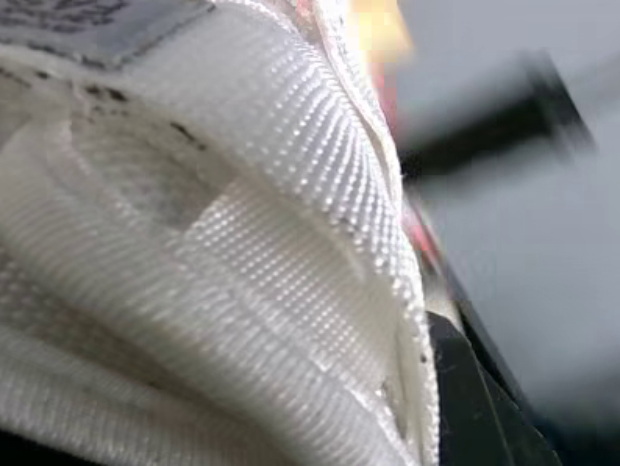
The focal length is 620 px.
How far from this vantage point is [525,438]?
64 mm

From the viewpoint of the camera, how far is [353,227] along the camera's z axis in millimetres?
57

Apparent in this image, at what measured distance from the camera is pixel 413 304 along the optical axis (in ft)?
0.189

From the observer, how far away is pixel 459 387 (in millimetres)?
70

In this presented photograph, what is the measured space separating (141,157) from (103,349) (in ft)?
0.058

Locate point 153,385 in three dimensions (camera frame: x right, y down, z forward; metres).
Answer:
(-0.014, 0.014, 0.055)

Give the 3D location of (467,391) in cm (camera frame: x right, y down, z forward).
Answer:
(1.8, 1.8, 6.9)

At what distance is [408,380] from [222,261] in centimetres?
2.1

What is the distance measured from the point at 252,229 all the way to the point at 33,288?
20mm

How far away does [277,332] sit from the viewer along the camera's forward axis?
0.053 meters

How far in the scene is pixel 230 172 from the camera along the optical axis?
55mm

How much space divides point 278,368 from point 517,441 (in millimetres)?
30

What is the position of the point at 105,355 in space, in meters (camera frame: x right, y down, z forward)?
(-0.019, 0.011, 0.055)

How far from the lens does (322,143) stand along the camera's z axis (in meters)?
0.058

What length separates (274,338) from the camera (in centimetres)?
5.2

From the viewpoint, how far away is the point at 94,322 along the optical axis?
0.179ft
